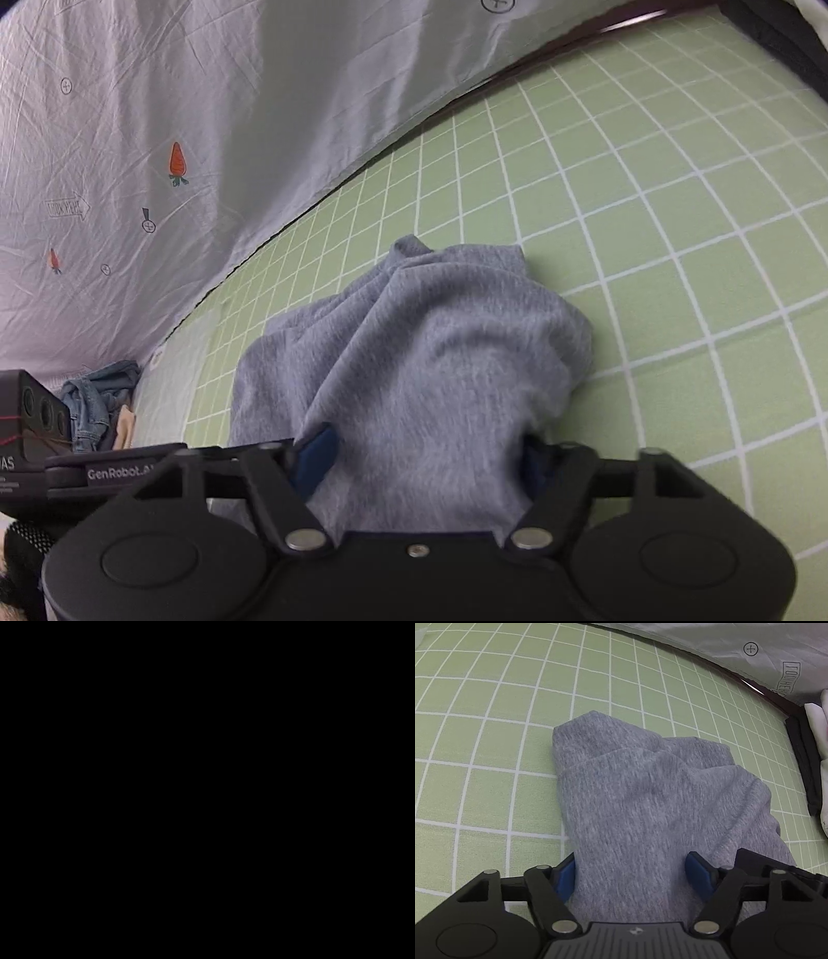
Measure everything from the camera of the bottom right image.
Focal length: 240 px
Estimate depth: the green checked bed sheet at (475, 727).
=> ~16.9 cm.
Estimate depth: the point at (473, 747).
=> ~16.2 cm.
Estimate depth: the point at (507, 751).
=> ~17.3 cm.
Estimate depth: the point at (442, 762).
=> ~14.7 cm.
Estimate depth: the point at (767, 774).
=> ~32.0 cm.
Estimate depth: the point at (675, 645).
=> ~32.9 cm.
